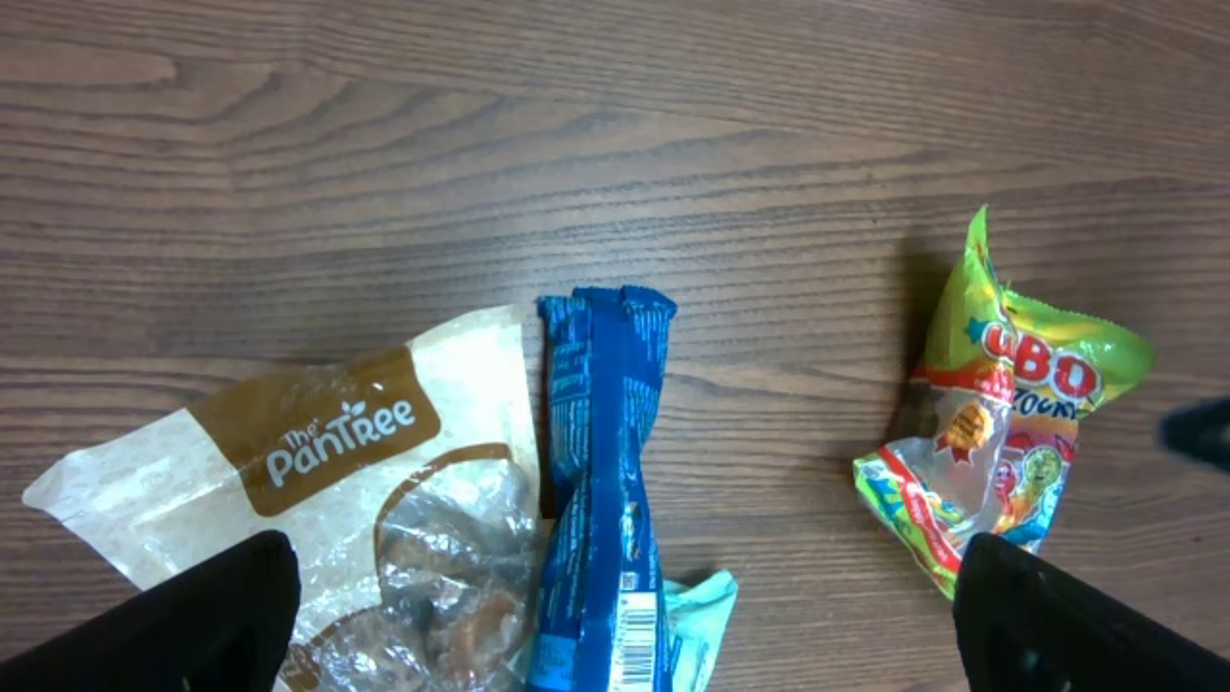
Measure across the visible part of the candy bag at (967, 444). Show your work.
Physical span ≈ 13.8 cm
Edges: (906, 545), (1052, 307)
Span in pixels = sqrt((1052 - 906)^2 + (545 - 307)^2) = 279 px
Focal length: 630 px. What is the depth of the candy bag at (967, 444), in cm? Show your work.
Distance from the camera = focal length * physical span / span in pixels = 630 * 13.8 / 279 = 31.2 cm
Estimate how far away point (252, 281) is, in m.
0.258
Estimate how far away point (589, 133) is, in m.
0.295
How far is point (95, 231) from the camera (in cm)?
24.5
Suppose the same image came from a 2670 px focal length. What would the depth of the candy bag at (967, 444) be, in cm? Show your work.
Distance from the camera = focal length * physical span / span in pixels = 2670 * 13.8 / 279 = 132.1 cm
